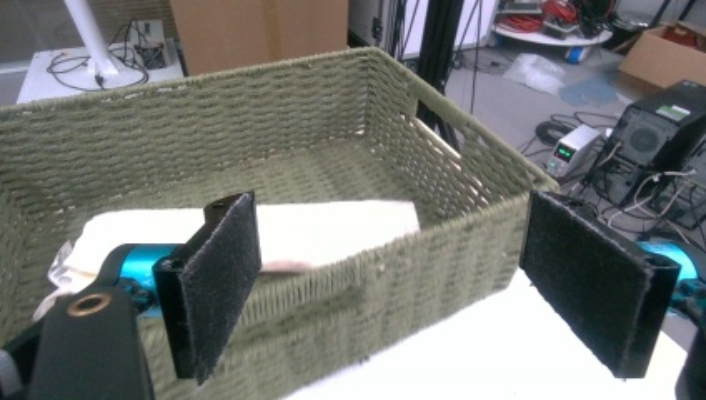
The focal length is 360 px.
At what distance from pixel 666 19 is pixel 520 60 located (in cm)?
105.2

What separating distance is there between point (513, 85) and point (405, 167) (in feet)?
6.447

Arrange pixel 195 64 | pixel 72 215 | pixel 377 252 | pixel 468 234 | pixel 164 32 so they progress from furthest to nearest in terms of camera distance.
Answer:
pixel 164 32 > pixel 195 64 > pixel 72 215 > pixel 468 234 > pixel 377 252

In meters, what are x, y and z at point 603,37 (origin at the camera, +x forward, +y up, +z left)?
(2.325, 1.048, -1.625)

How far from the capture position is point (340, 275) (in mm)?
192

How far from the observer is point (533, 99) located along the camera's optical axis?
77.53 inches

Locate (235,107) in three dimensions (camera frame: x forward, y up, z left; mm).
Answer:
(371, 94, 120)

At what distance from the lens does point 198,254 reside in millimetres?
69

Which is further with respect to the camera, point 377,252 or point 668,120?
point 668,120

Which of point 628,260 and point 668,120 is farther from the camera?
point 668,120

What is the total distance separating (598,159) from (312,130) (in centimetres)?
133.0

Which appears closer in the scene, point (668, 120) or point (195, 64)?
point (668, 120)

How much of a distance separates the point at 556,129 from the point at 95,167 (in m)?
1.853

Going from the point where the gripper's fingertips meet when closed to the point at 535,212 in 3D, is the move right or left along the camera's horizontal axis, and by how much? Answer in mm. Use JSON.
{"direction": "right", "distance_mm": 39}

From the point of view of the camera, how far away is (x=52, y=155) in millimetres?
321

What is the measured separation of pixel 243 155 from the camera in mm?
413

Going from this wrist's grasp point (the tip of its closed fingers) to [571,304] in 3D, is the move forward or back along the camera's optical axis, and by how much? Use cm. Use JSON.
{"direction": "back", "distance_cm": 3.2}

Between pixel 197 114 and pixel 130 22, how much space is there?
209.8 centimetres

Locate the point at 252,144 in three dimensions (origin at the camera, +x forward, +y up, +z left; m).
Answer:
(0.409, 0.062, 0.113)

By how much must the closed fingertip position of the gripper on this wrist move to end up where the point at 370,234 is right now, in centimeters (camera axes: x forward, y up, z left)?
(20.6, -2.4, -0.7)

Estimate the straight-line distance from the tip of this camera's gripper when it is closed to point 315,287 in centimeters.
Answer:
9.0

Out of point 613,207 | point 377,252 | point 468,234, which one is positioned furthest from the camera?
point 613,207

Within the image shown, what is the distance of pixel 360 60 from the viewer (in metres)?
0.405

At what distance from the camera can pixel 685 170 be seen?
1.215 m

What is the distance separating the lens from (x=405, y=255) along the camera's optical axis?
0.211m

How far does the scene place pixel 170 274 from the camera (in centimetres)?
6.3

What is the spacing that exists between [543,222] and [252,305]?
0.137 meters
